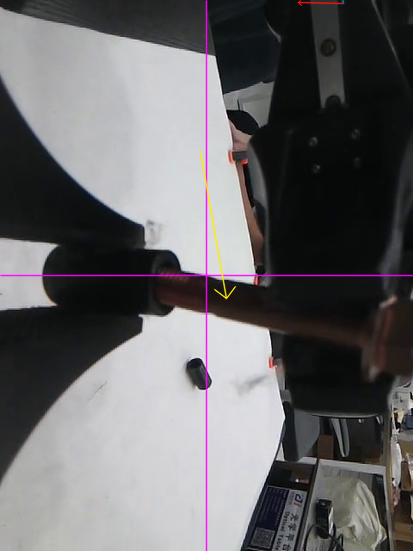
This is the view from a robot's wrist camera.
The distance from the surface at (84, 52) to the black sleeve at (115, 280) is 0.30 metres.
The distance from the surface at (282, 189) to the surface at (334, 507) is 3.28 metres.
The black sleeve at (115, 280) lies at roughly 0.10 metres from the camera.
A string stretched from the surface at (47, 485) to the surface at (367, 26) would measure 0.29 metres.
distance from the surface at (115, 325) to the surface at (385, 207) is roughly 0.06 metres
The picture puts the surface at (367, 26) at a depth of 0.11 metres.
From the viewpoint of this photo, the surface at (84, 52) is 0.32 metres away.
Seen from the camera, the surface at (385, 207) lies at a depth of 0.08 metres.
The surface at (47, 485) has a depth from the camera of 0.27 metres.
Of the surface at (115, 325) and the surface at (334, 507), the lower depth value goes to the surface at (115, 325).
